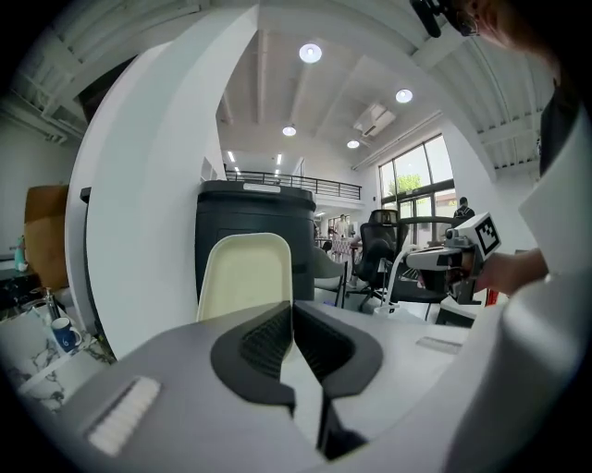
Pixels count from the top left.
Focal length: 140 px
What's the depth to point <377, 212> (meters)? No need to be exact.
1.3 m
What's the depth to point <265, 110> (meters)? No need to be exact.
4.7 m
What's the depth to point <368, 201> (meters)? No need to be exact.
6.6 m
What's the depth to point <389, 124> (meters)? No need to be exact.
4.0 m
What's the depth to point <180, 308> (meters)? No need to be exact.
0.3 m
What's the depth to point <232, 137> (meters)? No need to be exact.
5.0 m
